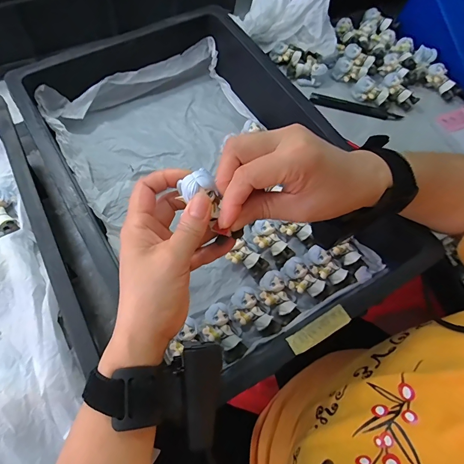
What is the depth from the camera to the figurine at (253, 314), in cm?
36.8
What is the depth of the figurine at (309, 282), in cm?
38.3
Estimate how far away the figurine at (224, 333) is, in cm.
35.7
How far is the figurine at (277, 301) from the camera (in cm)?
37.6
